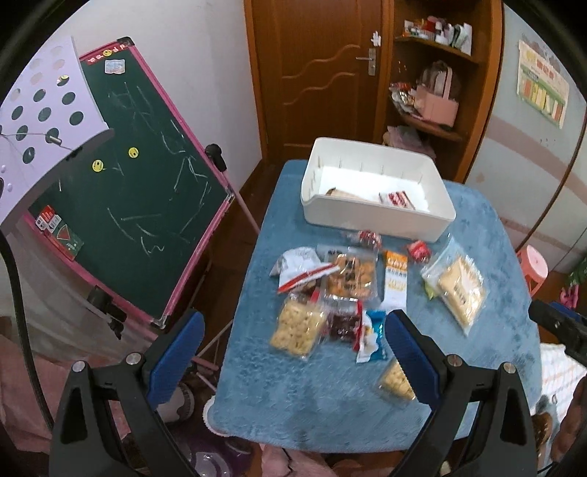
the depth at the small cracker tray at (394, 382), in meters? 0.247 m
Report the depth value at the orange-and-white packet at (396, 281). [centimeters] 35.3 cm
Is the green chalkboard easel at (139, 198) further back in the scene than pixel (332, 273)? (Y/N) Y
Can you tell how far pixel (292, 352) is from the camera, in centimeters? 30.0 cm
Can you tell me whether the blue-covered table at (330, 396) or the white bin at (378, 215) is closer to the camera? the blue-covered table
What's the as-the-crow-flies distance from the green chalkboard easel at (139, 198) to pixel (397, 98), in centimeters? 134.3 cm
